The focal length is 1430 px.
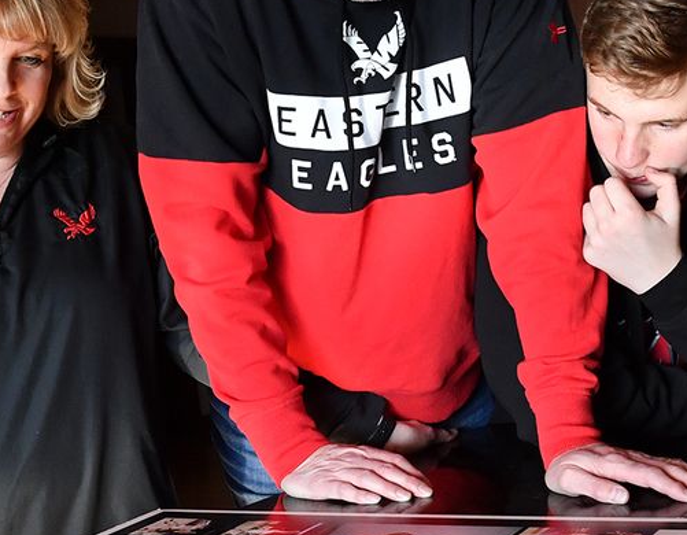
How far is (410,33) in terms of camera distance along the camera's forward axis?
161cm

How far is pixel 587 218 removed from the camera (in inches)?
58.6

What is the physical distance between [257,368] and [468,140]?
353 millimetres

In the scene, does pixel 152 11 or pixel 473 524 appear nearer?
pixel 473 524

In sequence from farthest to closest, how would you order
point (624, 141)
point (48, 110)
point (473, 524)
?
point (48, 110)
point (624, 141)
point (473, 524)

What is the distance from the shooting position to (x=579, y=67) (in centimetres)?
157

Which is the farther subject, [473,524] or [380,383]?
[380,383]

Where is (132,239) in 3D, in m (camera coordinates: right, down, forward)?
(-0.27, -0.04, 1.81)

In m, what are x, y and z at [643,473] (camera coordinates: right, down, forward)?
(0.25, 0.17, 1.21)

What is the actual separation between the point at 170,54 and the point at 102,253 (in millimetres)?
292

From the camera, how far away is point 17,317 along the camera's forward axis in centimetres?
170

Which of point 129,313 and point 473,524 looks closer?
point 473,524

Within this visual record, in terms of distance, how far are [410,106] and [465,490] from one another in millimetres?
486

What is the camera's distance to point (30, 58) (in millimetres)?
1773

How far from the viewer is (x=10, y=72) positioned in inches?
69.3

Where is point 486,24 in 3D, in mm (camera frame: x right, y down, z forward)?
(154, -265, 1606)

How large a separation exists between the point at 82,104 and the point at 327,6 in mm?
428

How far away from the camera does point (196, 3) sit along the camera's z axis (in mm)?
1610

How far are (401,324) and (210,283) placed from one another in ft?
0.81

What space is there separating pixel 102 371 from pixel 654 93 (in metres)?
0.72

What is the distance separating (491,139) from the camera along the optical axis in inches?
62.2

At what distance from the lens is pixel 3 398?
5.53ft

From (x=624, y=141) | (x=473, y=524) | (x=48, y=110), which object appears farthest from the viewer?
(x=48, y=110)
